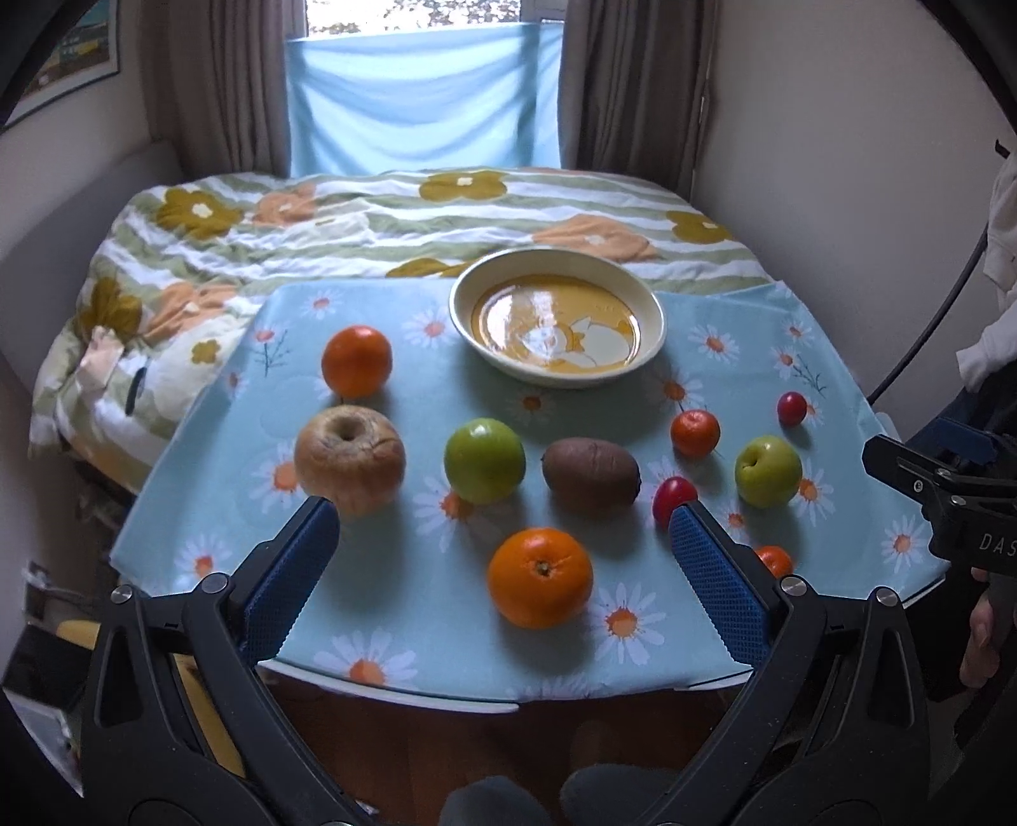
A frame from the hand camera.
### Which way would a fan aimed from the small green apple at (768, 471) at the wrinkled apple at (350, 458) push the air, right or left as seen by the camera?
left

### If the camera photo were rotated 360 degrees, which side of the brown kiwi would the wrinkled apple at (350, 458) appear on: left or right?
left

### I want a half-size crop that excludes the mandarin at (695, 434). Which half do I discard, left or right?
right

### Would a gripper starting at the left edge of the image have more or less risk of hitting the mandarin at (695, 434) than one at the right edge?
less

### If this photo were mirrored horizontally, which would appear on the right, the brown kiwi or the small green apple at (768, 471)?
the brown kiwi

